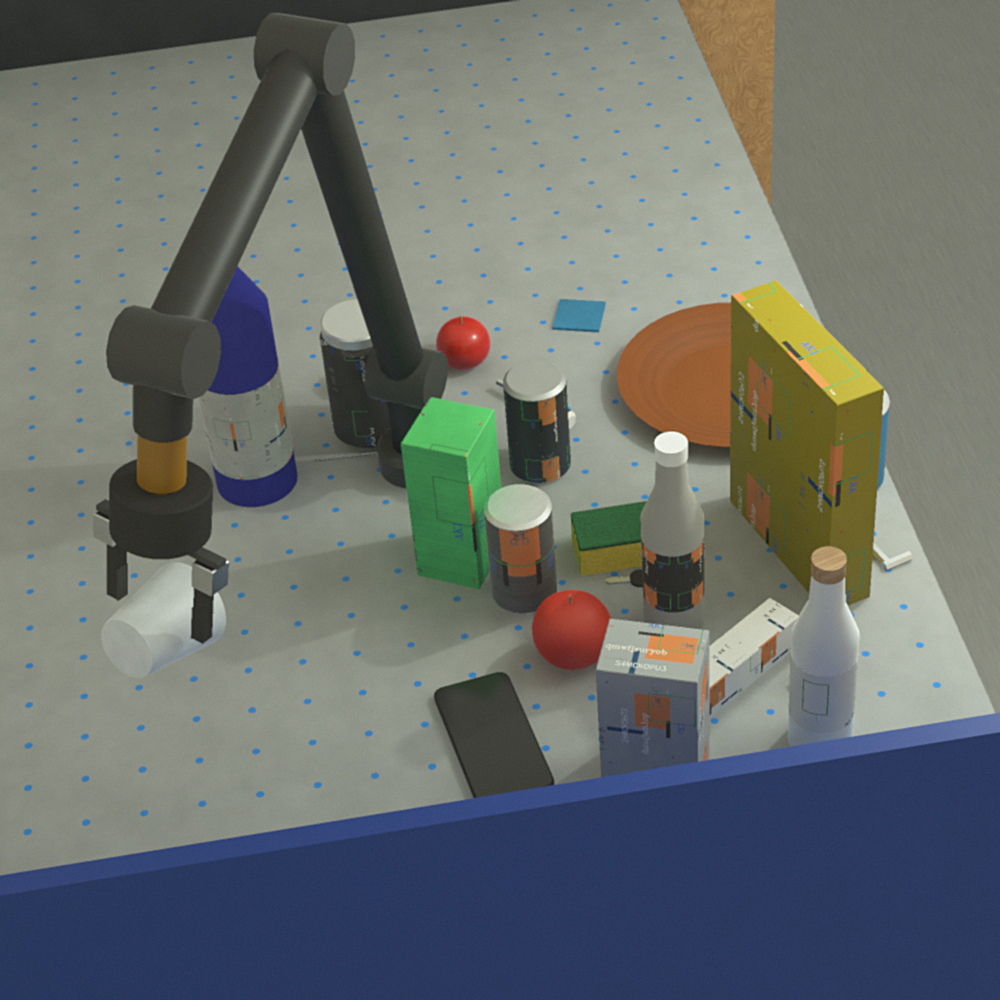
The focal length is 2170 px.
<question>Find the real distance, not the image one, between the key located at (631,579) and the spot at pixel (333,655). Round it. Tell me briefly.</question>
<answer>About 1 ft.</answer>
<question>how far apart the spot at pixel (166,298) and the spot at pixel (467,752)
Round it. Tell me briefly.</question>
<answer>They're about 2 ft apart.</answer>
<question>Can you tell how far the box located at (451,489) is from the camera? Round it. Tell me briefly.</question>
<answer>I'd say 7 ft.</answer>
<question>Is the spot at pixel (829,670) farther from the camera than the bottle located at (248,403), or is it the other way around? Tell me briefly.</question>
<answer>Farther: the bottle located at (248,403)</answer>
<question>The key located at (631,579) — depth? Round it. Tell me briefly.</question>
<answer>Approximately 7 ft.</answer>
